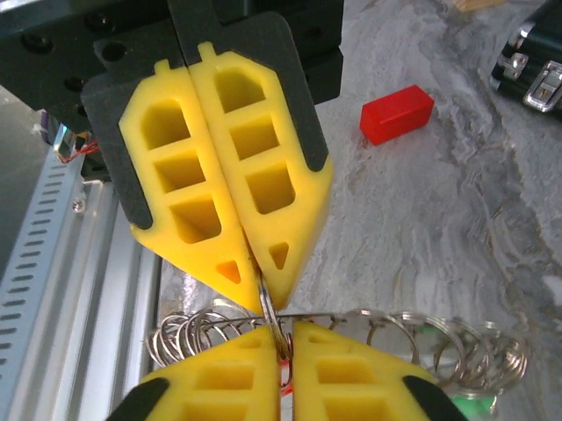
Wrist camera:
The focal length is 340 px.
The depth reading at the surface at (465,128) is 0.329 meters.
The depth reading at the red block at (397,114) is 0.306 meters.
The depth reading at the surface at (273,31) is 0.081 meters.
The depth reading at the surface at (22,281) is 0.282 meters.
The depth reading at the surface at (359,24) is 0.438 meters.
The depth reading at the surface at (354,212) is 0.290 meters.
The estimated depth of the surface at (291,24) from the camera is 0.108 meters.
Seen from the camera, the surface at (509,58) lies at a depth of 0.310 meters.
